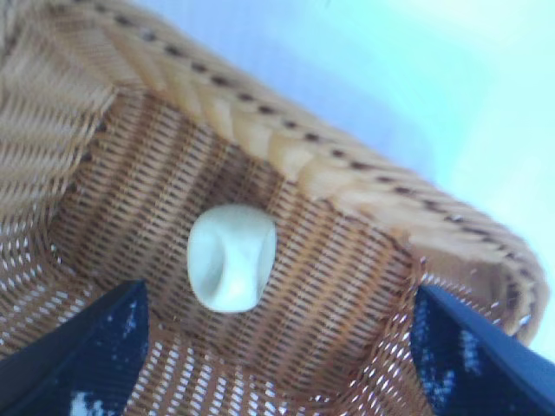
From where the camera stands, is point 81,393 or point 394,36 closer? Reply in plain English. That would be point 81,393.
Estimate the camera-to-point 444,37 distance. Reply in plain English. Depth: 289 millimetres.
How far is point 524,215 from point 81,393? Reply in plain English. Best guess: 290 millimetres.
